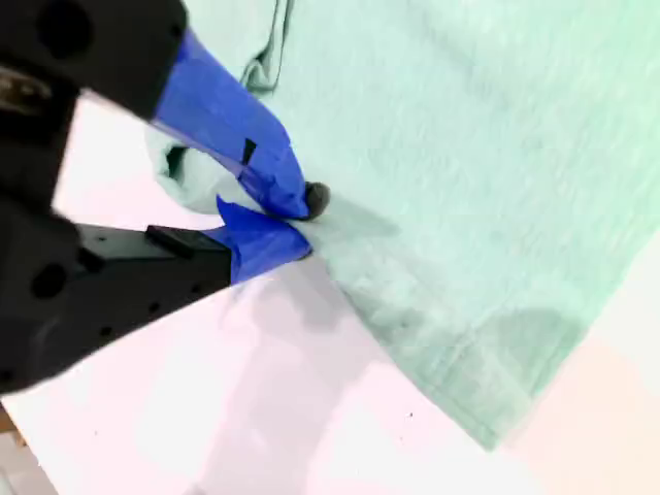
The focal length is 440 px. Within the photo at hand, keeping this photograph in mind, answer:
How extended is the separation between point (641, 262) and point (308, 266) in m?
0.113

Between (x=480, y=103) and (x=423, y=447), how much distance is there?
12.6cm

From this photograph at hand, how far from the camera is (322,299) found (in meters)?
0.178

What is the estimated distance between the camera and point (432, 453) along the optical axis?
0.151 meters

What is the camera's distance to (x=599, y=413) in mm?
127

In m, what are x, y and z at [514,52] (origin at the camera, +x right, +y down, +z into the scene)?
(0.048, -0.062, 0.135)

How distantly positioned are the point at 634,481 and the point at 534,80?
0.125 meters

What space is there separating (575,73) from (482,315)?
0.264ft

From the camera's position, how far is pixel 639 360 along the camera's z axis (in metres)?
0.122

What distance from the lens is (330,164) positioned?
0.164m

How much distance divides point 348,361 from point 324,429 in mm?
32

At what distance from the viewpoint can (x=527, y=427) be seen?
133 millimetres

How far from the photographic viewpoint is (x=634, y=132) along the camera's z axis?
122mm

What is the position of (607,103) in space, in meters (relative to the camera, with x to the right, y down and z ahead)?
(0.070, -0.041, 0.125)

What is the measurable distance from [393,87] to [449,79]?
2.0cm

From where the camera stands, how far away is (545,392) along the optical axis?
0.128m

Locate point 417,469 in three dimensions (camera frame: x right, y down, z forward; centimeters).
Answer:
(2.2, 8.7, 15.4)

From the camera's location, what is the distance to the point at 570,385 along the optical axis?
129mm

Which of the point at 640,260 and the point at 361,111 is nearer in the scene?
the point at 640,260
